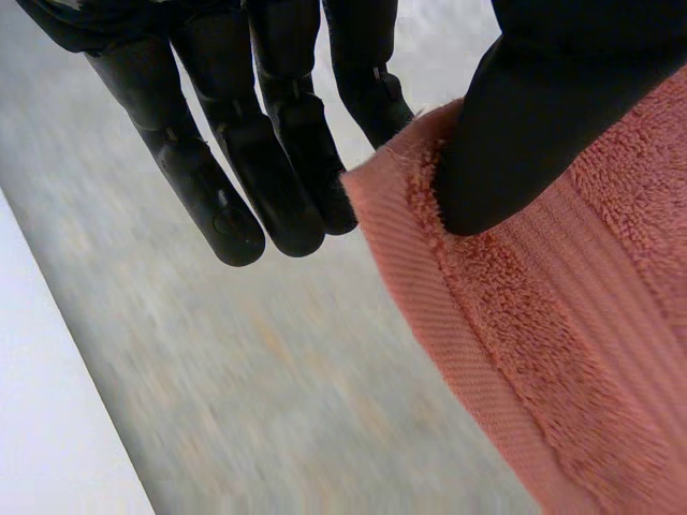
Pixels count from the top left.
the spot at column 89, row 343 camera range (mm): 574
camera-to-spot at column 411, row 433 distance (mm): 485
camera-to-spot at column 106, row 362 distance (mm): 562
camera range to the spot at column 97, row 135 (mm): 709
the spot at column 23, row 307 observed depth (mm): 538
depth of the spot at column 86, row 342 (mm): 575
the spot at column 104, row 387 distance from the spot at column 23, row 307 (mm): 147
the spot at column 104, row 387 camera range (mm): 548
